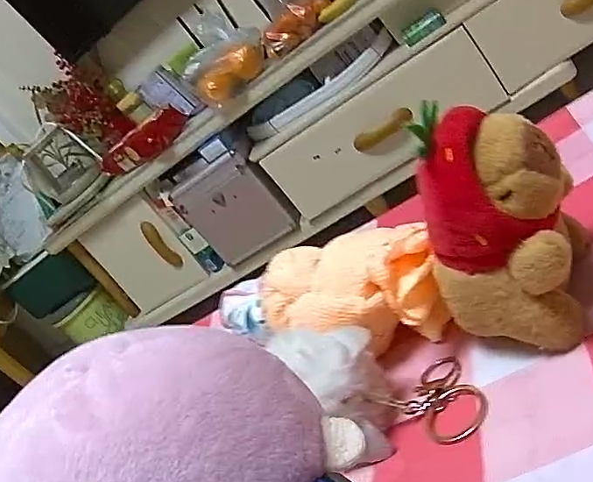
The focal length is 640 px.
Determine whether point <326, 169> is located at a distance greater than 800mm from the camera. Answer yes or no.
Yes
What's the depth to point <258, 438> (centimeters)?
About 11.9cm
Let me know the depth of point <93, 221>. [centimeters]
About 156.8cm
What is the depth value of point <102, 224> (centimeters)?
About 159.5cm
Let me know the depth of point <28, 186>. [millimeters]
About 1780mm
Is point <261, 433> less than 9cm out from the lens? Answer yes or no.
No
